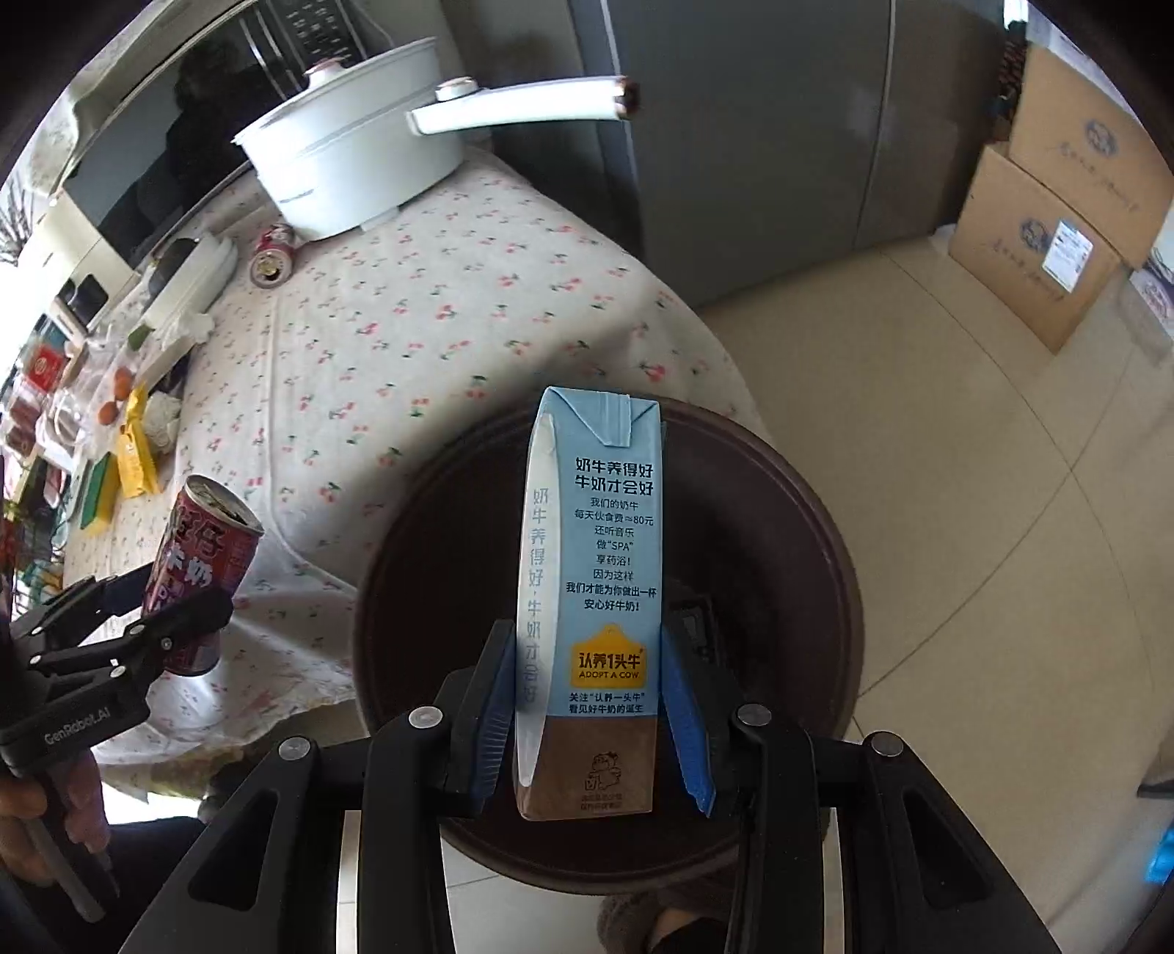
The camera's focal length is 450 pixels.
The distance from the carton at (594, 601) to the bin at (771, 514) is 6.1in.
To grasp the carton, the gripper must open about 1.5in.
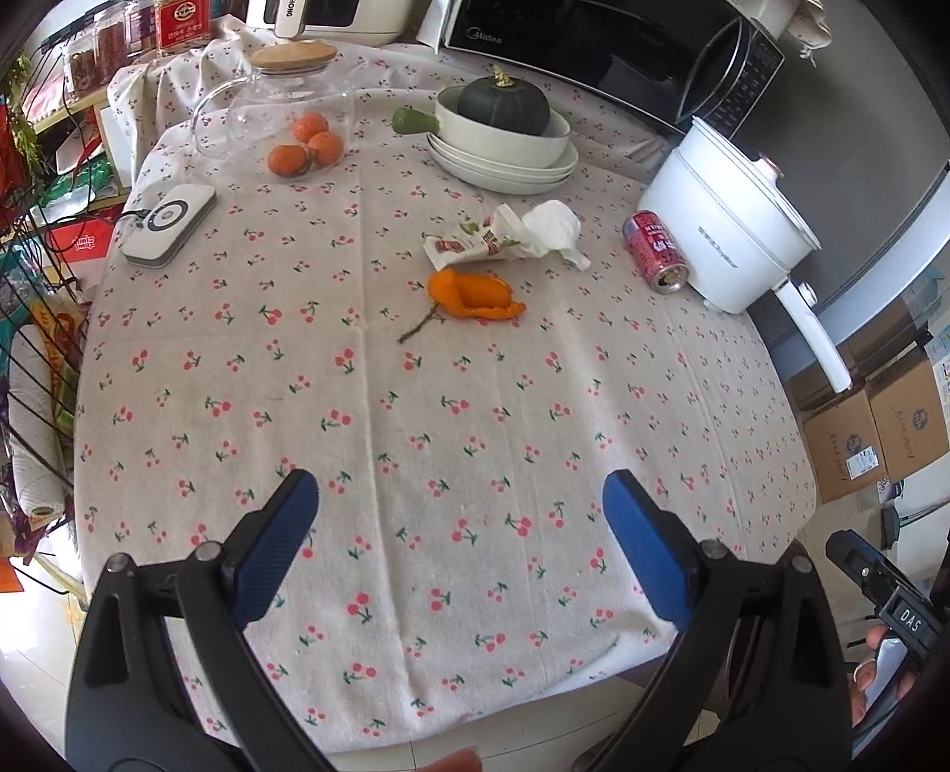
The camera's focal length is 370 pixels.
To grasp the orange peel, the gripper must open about 1.3in.
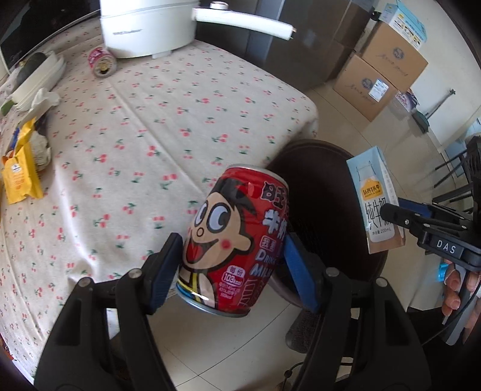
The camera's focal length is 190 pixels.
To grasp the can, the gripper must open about 2.1in.
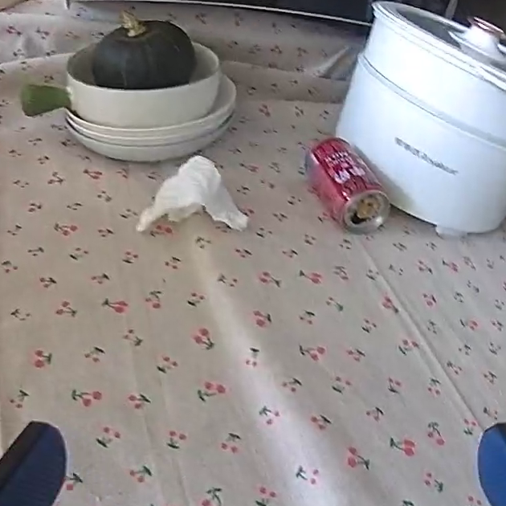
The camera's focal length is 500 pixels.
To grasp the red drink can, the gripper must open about 2.1in.
